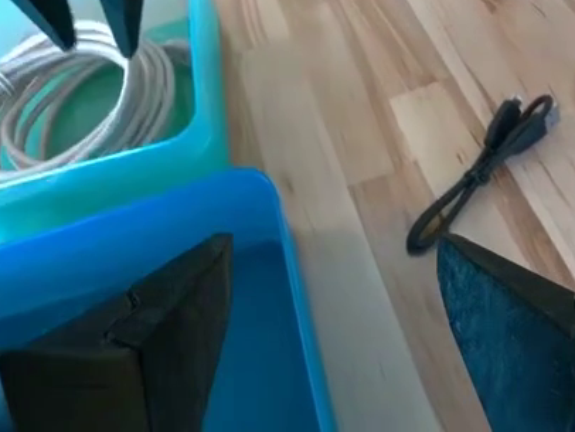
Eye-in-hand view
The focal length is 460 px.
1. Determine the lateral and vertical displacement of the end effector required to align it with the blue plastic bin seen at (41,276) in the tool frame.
You'd move 6.3 in left and 3.3 in down.
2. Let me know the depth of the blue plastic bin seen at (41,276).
Around 10.1 in.
